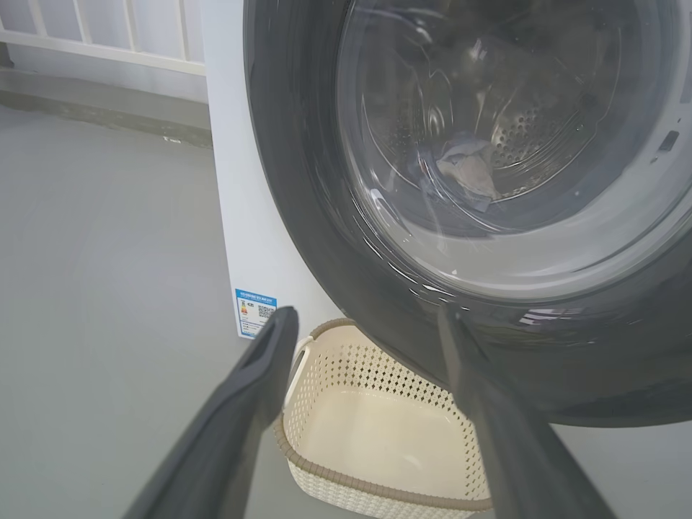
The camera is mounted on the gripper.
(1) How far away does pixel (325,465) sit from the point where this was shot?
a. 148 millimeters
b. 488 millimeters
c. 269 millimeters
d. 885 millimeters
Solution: b
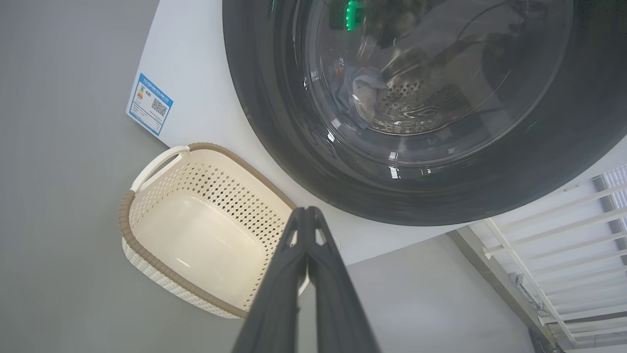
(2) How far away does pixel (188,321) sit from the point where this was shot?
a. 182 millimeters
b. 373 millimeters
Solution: b
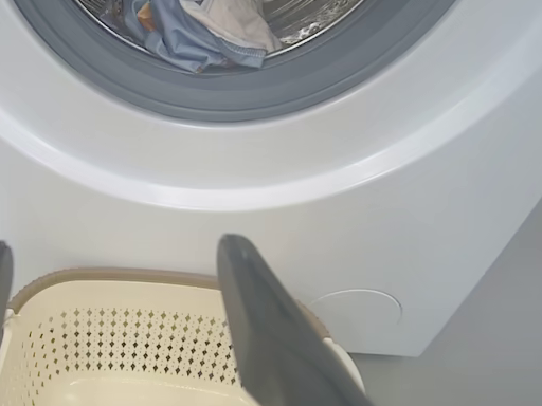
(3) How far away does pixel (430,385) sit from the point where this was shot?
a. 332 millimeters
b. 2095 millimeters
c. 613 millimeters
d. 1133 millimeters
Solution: c
